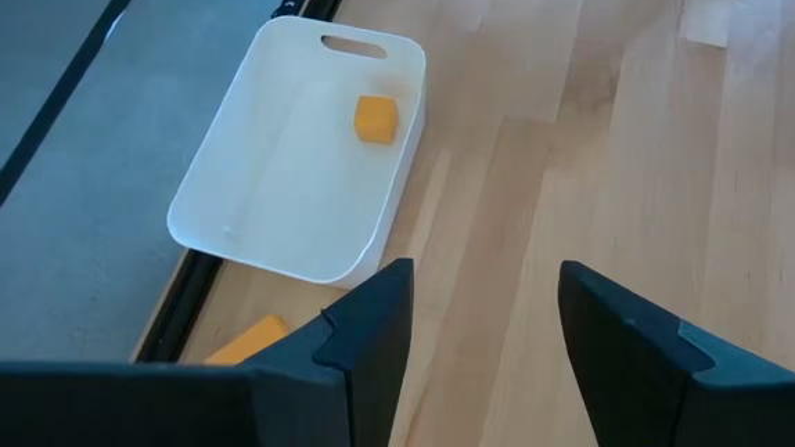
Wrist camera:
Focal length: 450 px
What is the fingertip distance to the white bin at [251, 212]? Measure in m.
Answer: 0.337 metres
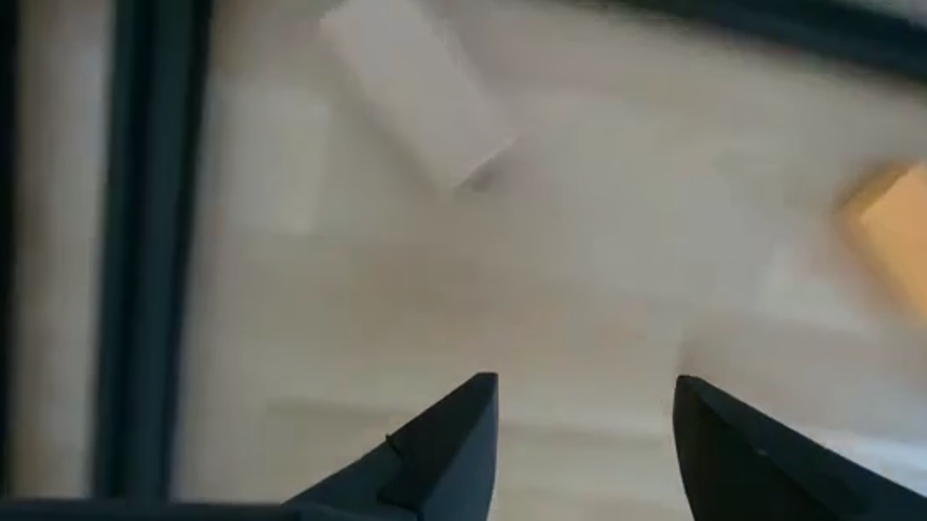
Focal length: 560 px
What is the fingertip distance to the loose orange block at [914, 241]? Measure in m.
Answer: 0.198 metres
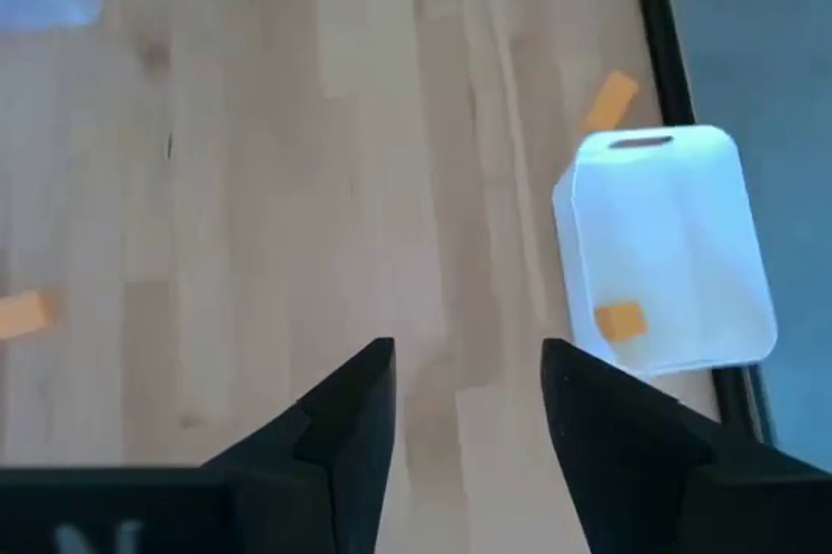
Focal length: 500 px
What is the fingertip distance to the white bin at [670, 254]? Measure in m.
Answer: 0.445 metres
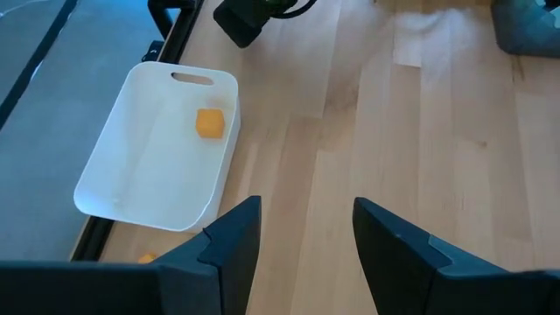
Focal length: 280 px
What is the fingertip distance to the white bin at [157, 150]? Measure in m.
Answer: 0.353 metres
